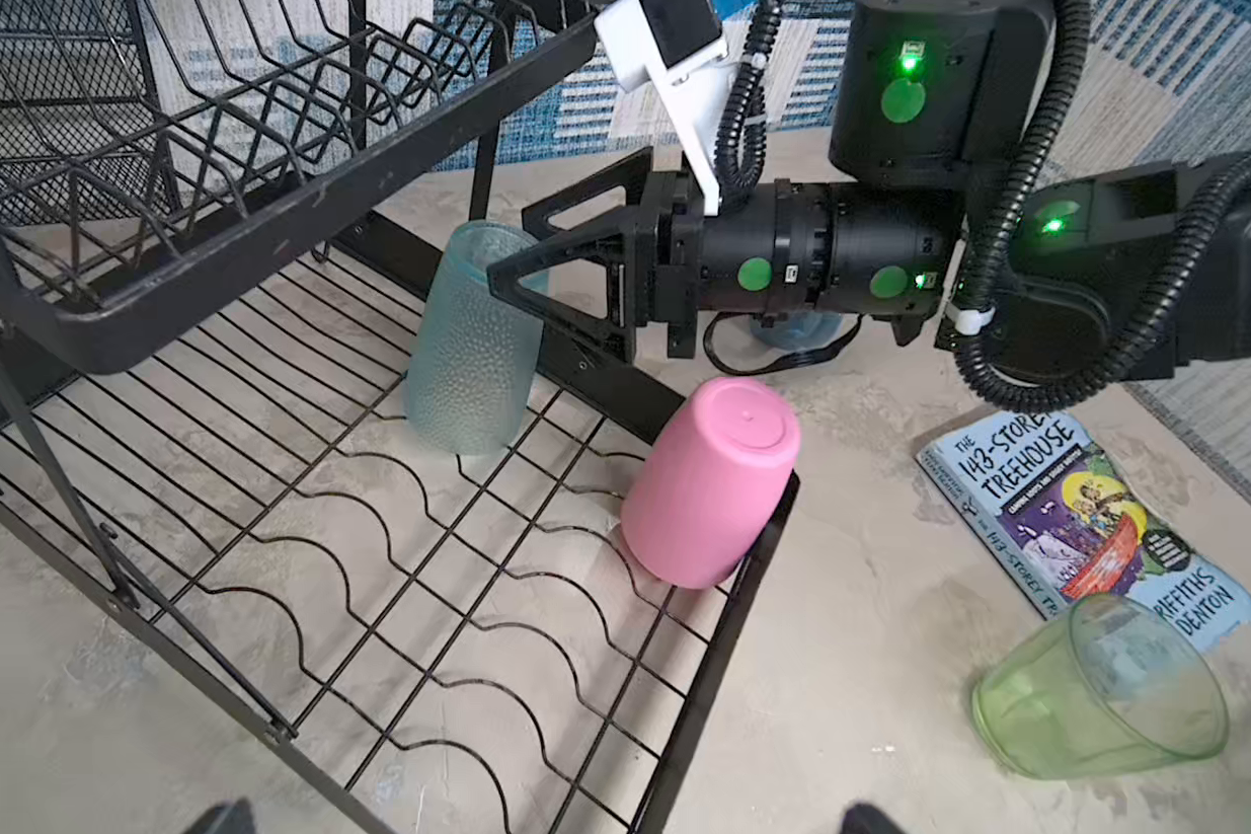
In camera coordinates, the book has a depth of 0.514 meters.
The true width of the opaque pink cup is 0.069 meters.
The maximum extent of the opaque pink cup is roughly 0.117 meters.
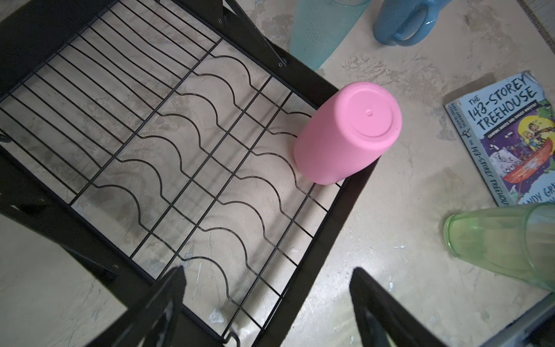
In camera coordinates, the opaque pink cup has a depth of 0.157 meters.
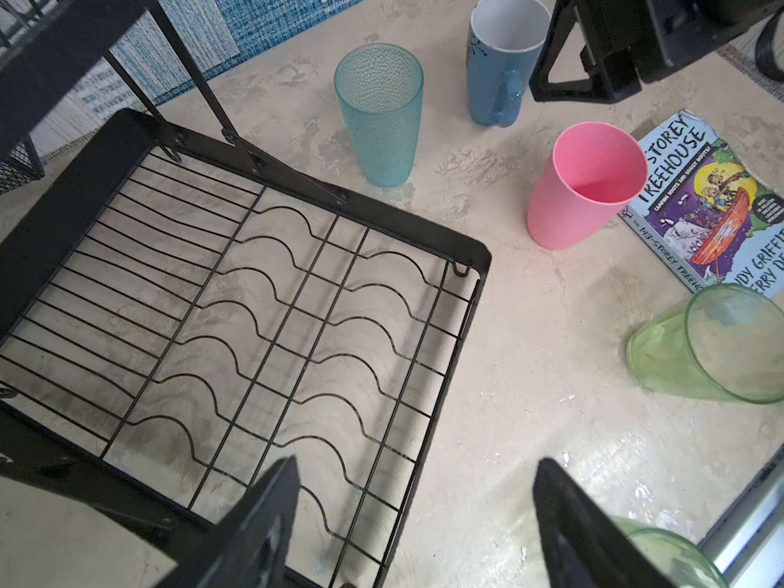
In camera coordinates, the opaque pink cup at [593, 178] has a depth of 0.329 meters.
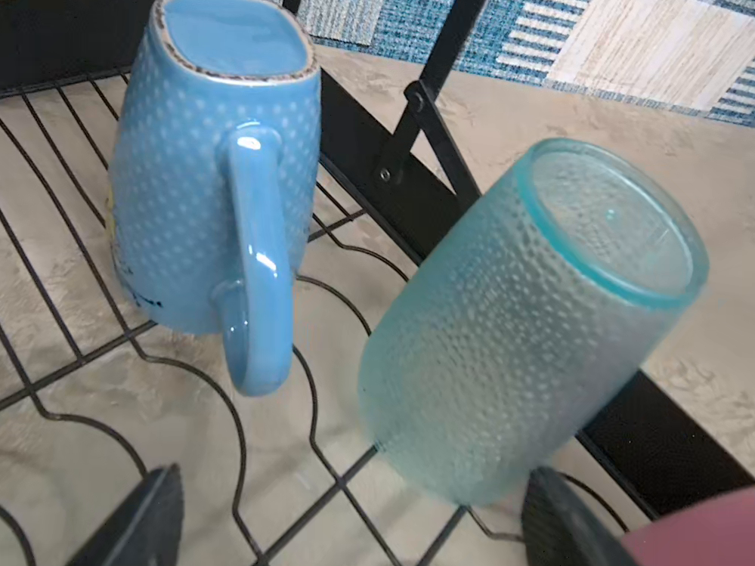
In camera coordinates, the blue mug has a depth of 0.154 meters.
